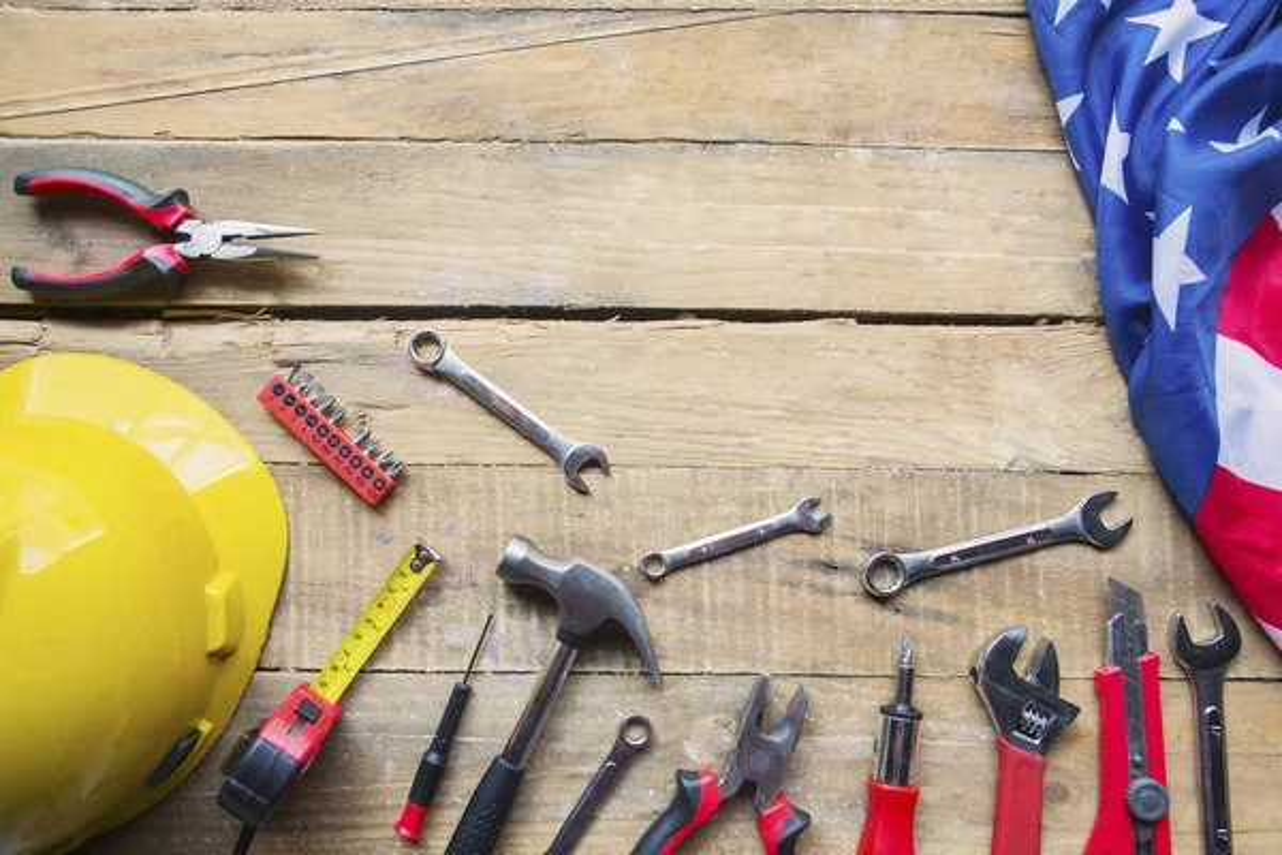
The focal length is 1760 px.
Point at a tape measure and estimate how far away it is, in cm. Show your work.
Pixel: (313, 704)
Edges: (231, 813), (430, 550)
Size in the image = √((430 - 231)² + (813 - 550)²) = 330 px
True size ≈ 17.4 cm
Depth = focal length · true size / size in the image = 1760 · 17.4 / 330 = 92.8 cm
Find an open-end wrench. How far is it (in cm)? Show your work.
Pixel: (994, 548)
Edges: (864, 580), (1131, 520)
Size in the image = √((1131 - 864)² + (580 - 520)²) = 274 px
True size ≈ 15.2 cm
Depth = focal length · true size / size in the image = 1760 · 15.2 / 274 = 97.6 cm
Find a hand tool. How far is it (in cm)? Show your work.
Pixel: (150, 257)
Edges: (13, 191), (313, 255)
Size in the image = √((313 - 13)² + (255 - 191)²) = 307 px
True size ≈ 16.8 cm
Depth = focal length · true size / size in the image = 1760 · 16.8 / 307 = 96.3 cm
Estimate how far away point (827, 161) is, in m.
1.001
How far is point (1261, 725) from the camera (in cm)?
97.7
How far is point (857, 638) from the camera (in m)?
0.978
